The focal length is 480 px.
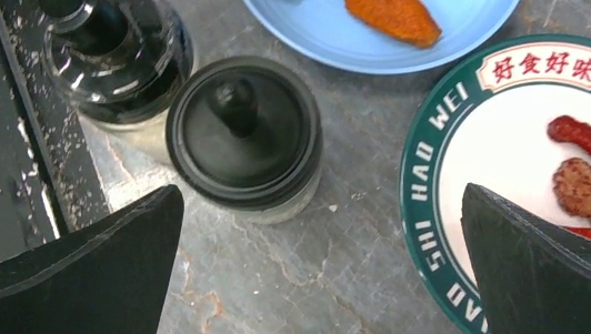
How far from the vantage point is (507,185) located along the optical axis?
0.285 m

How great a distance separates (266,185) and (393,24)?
0.160 m

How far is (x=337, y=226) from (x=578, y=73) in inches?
7.09

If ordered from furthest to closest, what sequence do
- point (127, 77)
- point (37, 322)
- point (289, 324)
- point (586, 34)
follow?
point (586, 34) > point (289, 324) > point (127, 77) > point (37, 322)

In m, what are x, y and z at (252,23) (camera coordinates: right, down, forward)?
(-0.028, -0.095, 0.314)

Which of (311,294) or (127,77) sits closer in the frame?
(127,77)

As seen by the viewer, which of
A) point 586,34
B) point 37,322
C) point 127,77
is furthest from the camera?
point 586,34

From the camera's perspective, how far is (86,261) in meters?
0.094

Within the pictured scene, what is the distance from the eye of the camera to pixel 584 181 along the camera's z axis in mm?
276

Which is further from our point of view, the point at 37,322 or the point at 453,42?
the point at 453,42

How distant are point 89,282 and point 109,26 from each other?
0.115 m

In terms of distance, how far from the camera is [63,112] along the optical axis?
0.311 meters

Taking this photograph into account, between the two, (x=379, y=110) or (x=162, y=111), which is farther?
(x=379, y=110)

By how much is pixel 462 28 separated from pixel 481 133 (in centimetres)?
6.9

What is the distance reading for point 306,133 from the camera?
7.40 inches

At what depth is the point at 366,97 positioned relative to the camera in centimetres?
30.3

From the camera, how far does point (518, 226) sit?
10.5cm

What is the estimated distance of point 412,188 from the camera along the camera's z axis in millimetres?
273

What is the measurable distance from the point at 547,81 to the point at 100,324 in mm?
288

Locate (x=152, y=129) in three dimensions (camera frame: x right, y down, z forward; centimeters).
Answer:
(-6.5, -1.7, 22.2)

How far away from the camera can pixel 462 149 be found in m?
0.289

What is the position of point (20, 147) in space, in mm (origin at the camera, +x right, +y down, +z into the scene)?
(-168, -13, 304)

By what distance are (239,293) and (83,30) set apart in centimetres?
17.3
